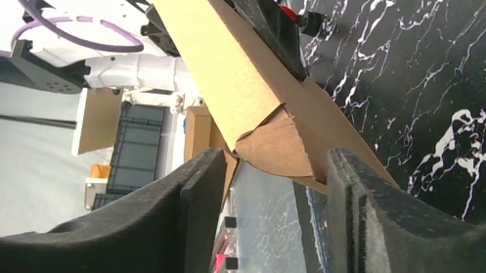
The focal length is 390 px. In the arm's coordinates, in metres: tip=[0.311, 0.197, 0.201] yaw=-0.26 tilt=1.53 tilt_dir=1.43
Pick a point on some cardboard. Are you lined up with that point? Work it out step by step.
Cardboard: pixel (278, 121)
Spot straight below the gripper: (281, 154)
Offset right in the image ≈ 0.001 m
Offset up in the image ≈ 0.014 m
Image right, in the arm's axes = (cos(yaw), sin(yaw)) = (cos(-0.26), sin(-0.26)) = (0.966, -0.257)
Image up, in the arm's axes = (-sin(yaw), cos(yaw)) = (0.257, 0.966)
Move = offset right * image right + offset up * image up = 0.001 * (0.966, -0.257) + 0.014 * (0.257, 0.966) = (0.005, 0.013) m
Goal = tip + move = (0.311, 0.197) + (0.005, 0.013) = (0.316, 0.210) m
Length of the move = sqrt(0.005^2 + 0.013^2) = 0.014 m
Lined up (within 0.02 m)? 0.014 < 0.02, so yes
